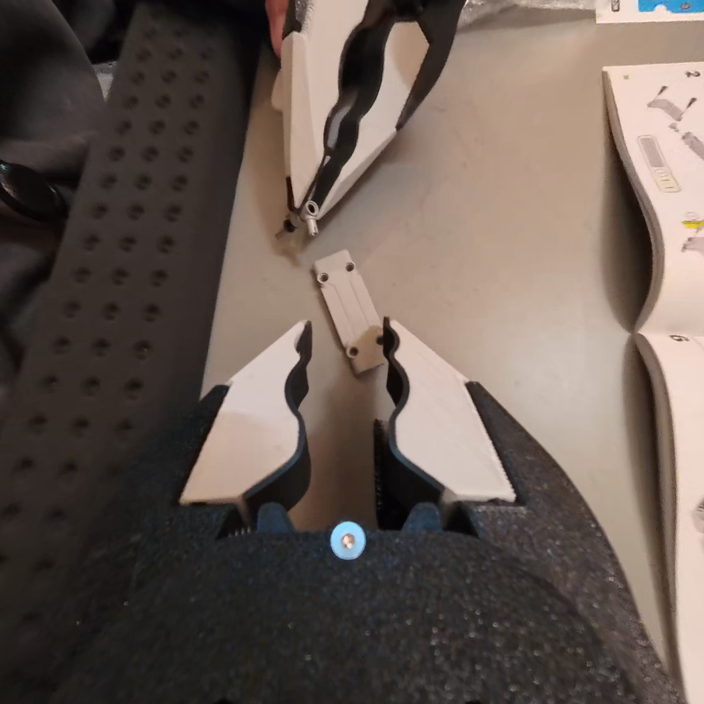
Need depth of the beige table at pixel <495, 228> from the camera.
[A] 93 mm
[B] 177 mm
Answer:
B
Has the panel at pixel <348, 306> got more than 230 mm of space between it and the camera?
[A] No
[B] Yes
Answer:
A
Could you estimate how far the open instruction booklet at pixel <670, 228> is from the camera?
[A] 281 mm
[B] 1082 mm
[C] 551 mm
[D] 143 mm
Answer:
D
